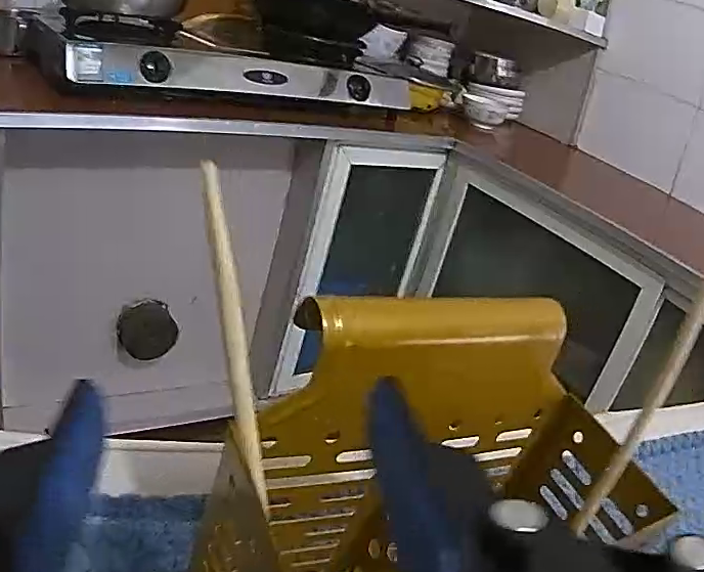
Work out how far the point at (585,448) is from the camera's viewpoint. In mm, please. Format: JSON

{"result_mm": 238}

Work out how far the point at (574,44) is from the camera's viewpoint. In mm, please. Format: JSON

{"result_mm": 1640}

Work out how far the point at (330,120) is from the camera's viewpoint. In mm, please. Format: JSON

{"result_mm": 1134}

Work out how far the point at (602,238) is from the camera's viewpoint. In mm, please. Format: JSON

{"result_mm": 1057}

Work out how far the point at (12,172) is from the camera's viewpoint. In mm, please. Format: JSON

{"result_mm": 832}

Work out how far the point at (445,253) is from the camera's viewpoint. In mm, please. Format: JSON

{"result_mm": 1362}

